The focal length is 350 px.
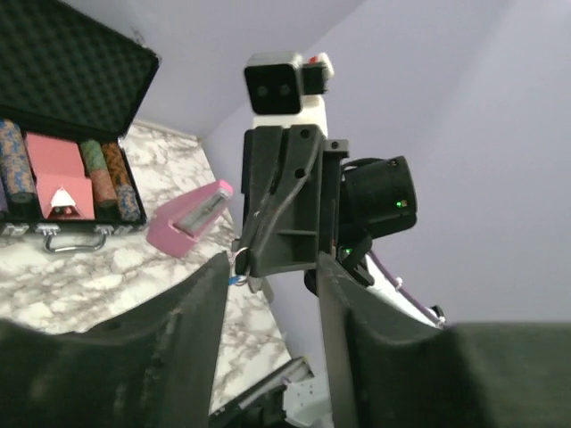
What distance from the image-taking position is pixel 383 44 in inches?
35.02

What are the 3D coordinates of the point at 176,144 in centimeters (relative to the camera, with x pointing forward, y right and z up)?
(101.1, -32.4, 21.6)

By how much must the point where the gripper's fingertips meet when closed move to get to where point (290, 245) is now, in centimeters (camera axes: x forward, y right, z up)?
(7.8, 0.8, 0.1)

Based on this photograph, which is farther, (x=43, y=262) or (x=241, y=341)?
(x=241, y=341)

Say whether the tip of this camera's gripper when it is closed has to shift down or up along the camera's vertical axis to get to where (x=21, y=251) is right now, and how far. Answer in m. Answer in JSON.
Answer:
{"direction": "down", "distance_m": 0.032}

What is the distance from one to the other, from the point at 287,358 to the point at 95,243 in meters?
0.566

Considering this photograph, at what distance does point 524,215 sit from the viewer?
0.737 m

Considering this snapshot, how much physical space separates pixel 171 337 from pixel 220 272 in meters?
0.055

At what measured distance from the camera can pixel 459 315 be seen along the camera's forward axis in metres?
0.791

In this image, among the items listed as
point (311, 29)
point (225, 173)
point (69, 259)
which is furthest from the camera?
point (225, 173)

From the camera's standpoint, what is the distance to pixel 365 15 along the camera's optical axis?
0.913 m

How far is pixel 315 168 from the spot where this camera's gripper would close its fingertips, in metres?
0.114

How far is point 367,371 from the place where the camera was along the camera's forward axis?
0.063 metres

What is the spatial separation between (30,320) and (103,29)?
50.4 centimetres

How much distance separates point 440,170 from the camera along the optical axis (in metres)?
0.819

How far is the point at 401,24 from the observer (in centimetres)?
86.9

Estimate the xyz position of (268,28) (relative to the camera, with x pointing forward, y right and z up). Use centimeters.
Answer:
(85.2, -4.6, 46.7)

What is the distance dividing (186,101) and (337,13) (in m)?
0.466

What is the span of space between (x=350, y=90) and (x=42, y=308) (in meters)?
0.826

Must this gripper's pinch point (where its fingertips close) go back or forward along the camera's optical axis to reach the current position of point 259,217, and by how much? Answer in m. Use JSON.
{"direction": "forward", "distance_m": 0.052}

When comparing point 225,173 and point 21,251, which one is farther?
point 225,173

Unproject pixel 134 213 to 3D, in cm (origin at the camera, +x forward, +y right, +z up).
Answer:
(69.9, -30.9, 1.0)

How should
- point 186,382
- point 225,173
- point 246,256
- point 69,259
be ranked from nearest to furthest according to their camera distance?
point 186,382, point 246,256, point 69,259, point 225,173

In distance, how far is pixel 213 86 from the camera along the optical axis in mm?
951

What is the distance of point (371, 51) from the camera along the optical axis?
90.3 cm

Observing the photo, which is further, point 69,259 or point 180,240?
point 180,240

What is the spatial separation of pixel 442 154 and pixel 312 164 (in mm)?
687
